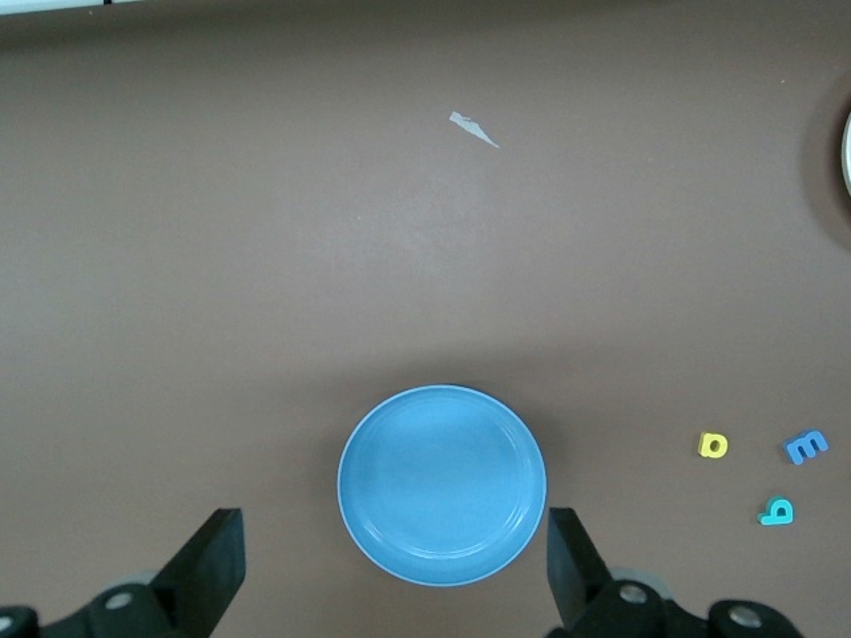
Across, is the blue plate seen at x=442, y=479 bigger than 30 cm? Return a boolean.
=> false
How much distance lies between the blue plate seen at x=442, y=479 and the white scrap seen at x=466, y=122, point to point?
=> 34.1 cm
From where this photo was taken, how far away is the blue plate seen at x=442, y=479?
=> 50.4 cm
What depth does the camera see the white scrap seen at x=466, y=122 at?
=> 48.0 cm
